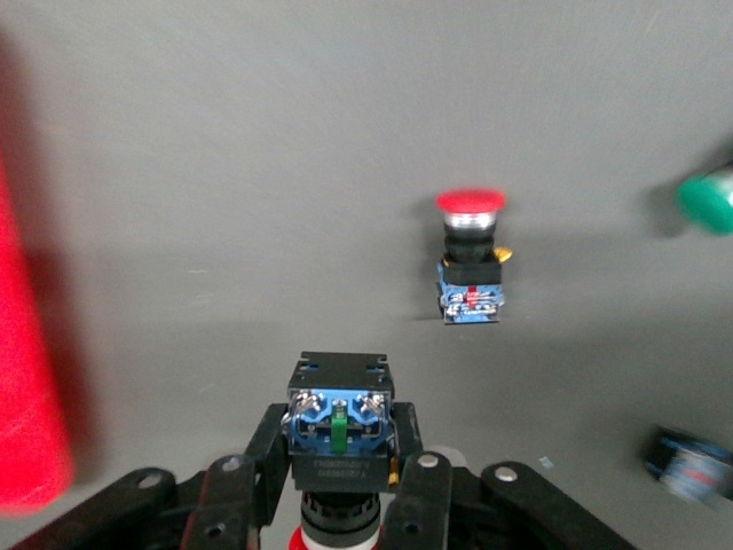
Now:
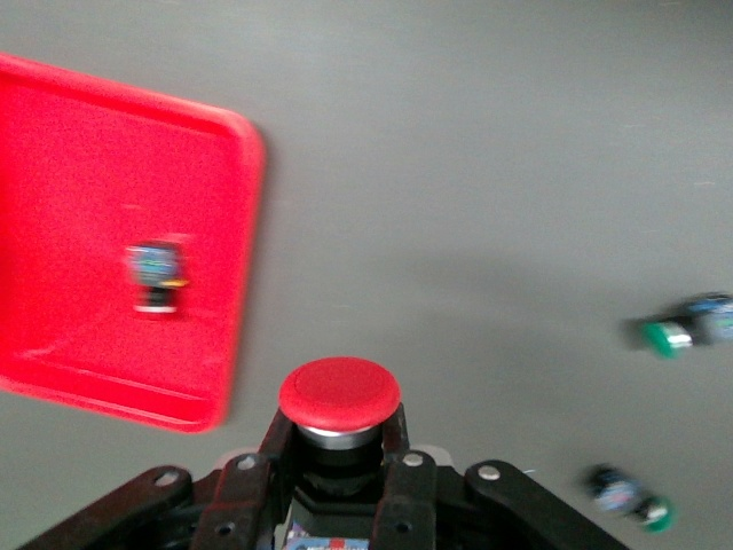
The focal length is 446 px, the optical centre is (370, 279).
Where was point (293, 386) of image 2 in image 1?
moved
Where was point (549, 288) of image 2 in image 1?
[509, 164]
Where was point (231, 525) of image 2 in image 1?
on the gripper
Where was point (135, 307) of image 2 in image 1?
out of view
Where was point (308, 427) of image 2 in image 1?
moved
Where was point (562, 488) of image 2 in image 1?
[608, 470]
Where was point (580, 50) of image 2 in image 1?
out of view
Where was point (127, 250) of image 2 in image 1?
out of view
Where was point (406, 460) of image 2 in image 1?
on the gripper
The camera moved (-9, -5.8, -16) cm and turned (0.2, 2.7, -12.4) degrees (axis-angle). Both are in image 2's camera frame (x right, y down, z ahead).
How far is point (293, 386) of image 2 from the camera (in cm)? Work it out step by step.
In image 1: it moved, so can't triangulate
Depth ≈ 14.7 cm
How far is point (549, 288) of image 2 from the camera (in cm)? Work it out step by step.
In image 1: (509, 164)
Lens distortion: small
With the camera's turn undone = (509, 164) rotated by (-0.2, -2.7, 12.4) degrees = (507, 197)
Parallax in y = 197 − 288 = -91 px
Pixels from centre = 197 − 279 = -82 px
Depth = (focal length × move down − pixels from centre × move ahead) / parallax = (446 × (-5.8) − (-82) × (-16)) / (-91) = (-2586.8 − 1312) / (-91) = -3898.8 / (-91) = 42.8 cm
